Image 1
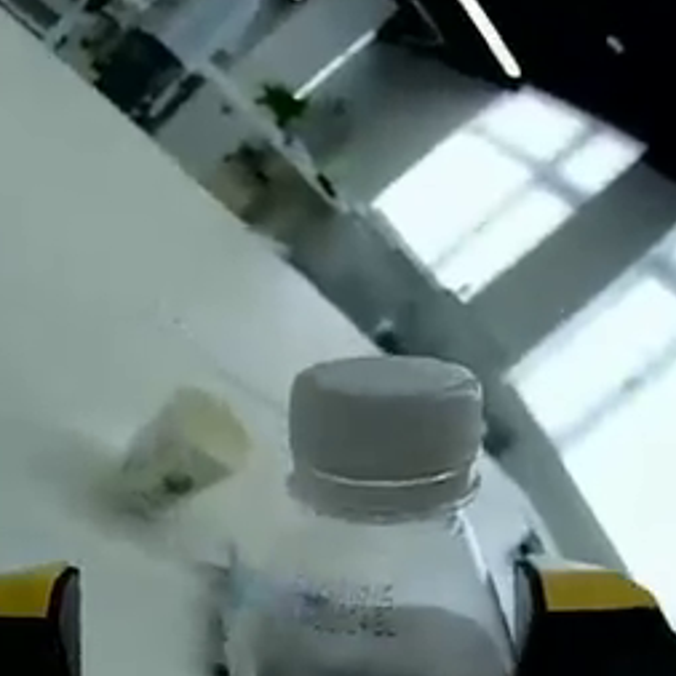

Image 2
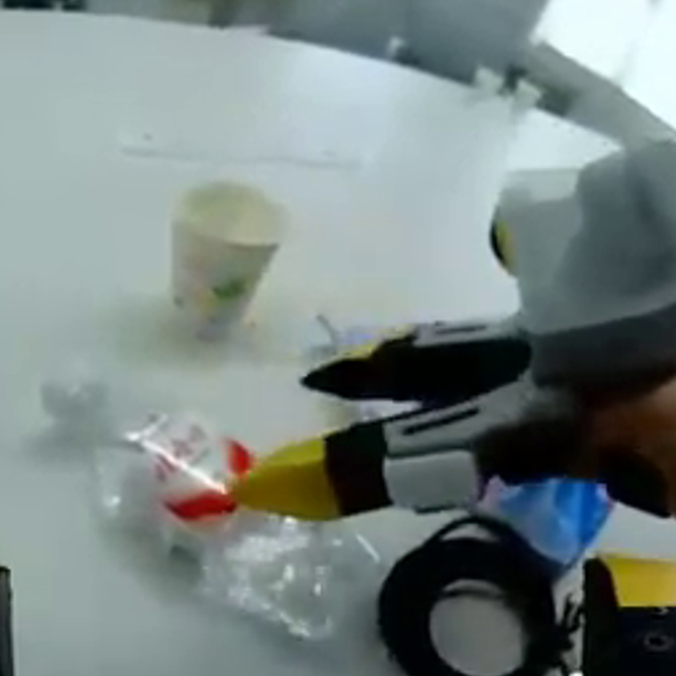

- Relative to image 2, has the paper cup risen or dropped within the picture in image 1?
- dropped
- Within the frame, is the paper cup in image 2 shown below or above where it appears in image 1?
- above
